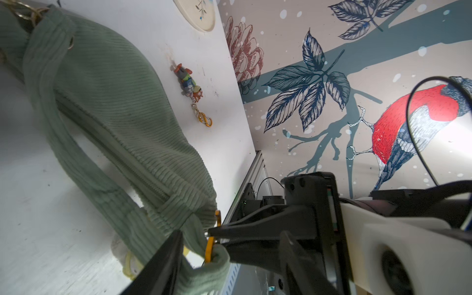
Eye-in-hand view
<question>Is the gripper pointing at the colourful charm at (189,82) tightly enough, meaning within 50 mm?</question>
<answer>no</answer>
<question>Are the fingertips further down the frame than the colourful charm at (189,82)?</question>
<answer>yes</answer>
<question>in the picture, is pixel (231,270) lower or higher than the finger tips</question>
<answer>lower</answer>
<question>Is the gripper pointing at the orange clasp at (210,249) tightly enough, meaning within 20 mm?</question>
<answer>no</answer>
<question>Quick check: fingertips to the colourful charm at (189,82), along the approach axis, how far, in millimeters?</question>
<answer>299 mm</answer>
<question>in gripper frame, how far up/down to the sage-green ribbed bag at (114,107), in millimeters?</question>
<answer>36 mm up</answer>
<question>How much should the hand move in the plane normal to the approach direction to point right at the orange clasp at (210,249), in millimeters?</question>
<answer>16 mm left and 27 mm down</answer>
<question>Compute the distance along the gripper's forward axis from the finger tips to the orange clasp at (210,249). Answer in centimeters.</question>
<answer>1.1 cm</answer>
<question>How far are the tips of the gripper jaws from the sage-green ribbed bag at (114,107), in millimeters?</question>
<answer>196 mm</answer>
